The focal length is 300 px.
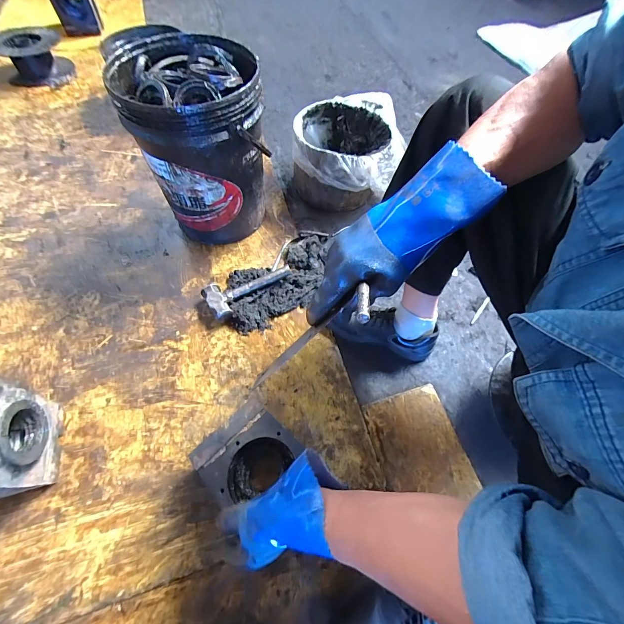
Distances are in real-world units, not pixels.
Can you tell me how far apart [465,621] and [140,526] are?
562 millimetres

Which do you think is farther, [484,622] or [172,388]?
[172,388]

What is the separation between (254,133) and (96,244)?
55.8 cm

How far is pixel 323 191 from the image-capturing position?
0.926 meters

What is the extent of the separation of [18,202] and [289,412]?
1052 mm

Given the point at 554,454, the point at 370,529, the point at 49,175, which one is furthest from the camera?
the point at 49,175

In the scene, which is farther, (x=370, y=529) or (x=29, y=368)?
(x=29, y=368)

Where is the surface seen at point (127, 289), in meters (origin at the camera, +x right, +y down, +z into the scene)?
(-0.487, -0.060, 0.794)

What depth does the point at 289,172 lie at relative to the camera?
1.075 meters

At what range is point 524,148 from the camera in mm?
321

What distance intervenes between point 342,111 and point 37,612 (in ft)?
4.474

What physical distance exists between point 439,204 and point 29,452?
74.1 cm

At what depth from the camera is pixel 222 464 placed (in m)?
0.539

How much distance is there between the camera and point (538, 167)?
0.348 meters

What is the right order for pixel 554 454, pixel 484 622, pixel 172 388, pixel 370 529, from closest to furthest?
pixel 484 622
pixel 554 454
pixel 370 529
pixel 172 388

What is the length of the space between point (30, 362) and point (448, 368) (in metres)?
0.979

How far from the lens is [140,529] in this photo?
0.549 meters

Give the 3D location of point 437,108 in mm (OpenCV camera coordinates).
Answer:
(176, -287, 422)

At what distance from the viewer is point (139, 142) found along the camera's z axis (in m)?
0.620

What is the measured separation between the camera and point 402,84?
5.037 feet

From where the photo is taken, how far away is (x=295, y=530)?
1.196 ft

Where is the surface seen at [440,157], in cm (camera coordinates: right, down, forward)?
(13.0, -15.6, 30.3)

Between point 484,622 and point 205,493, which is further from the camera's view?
point 205,493
